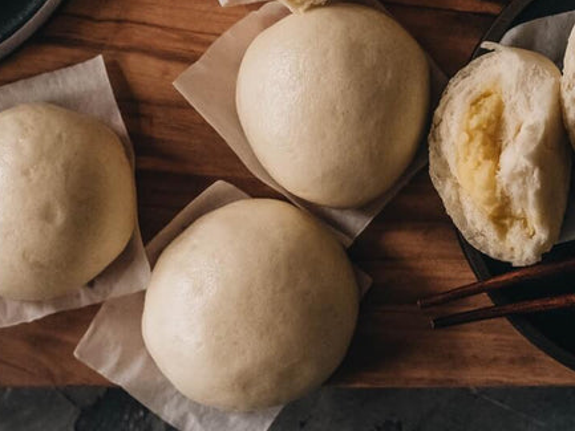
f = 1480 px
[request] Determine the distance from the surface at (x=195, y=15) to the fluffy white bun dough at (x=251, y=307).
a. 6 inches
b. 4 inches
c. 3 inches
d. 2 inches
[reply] b
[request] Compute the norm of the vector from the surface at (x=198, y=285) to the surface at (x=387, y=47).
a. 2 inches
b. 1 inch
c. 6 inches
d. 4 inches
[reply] d
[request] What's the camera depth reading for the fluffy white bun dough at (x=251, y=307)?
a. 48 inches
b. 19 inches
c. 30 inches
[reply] b
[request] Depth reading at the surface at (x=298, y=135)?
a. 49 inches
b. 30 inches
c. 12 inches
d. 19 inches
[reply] d
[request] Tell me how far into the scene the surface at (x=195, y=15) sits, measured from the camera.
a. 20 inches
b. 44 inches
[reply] a
